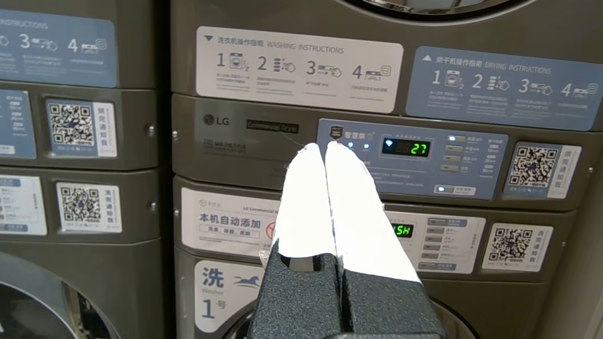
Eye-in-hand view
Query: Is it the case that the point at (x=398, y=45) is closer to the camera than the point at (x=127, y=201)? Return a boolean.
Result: true
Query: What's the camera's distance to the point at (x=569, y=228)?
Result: about 61 centimeters
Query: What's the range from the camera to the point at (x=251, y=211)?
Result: about 58 centimeters
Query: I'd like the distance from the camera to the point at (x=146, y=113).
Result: about 58 centimeters
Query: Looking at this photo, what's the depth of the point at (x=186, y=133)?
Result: about 56 centimeters
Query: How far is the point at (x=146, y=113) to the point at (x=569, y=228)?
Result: about 71 centimeters
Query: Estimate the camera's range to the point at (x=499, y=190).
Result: about 57 centimeters
